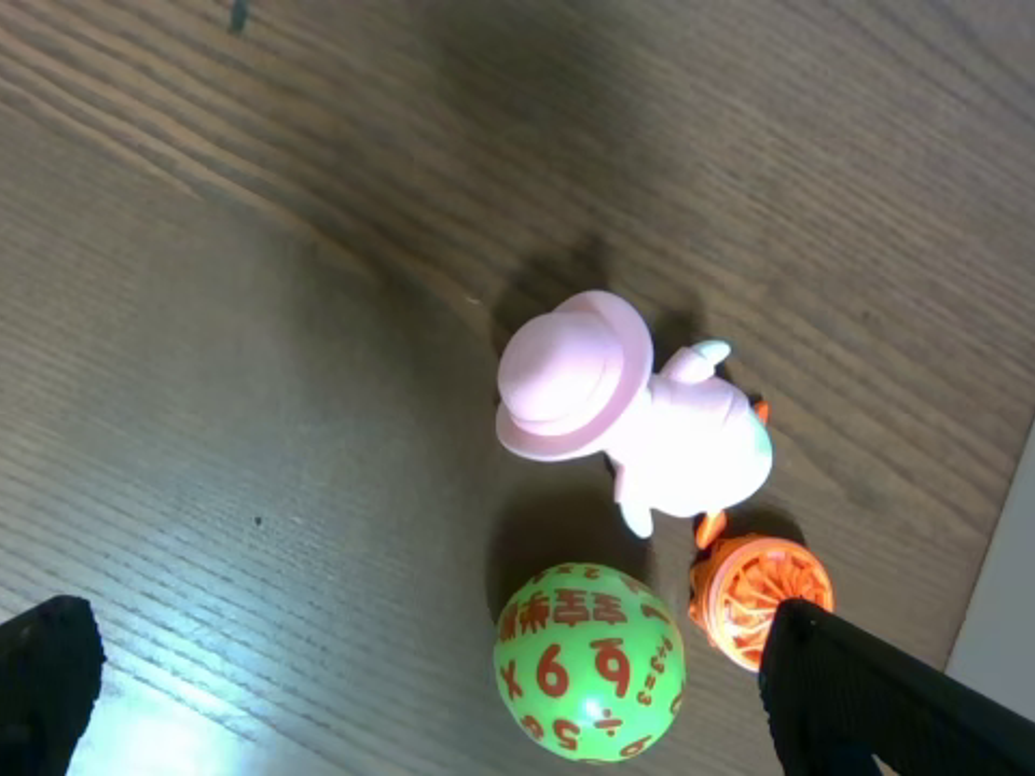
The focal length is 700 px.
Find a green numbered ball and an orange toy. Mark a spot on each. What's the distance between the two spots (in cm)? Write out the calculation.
Green numbered ball: pixel (589, 662), depth: about 22.0 cm
Orange toy: pixel (755, 593), depth: about 26.9 cm
Difference in the image plane: about 7.7 cm
Depth difference = 26.9 - 22.0 = 4.9 cm
Straight-line distance = sqrt(difference in the image plane^2 + depth difference^2) = sqrt(7.7^2 + 4.9^2) = 9.1 cm
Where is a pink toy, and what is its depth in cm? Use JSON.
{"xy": [630, 410], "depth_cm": 22.8}
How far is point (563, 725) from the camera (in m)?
0.222
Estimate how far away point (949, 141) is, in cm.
31.6
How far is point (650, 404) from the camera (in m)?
0.250
